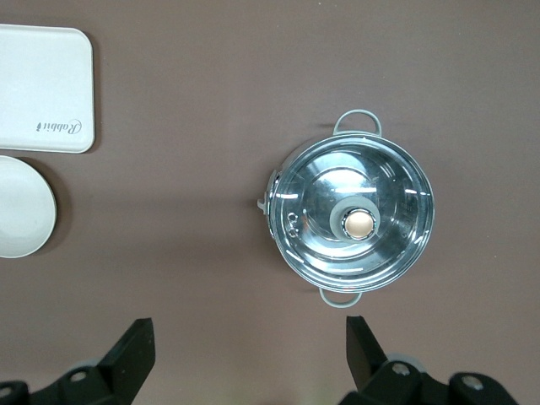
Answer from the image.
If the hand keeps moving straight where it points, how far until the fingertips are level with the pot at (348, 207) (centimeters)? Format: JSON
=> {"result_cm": 28.7}
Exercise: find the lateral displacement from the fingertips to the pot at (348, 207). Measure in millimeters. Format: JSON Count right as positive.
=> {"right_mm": 117}
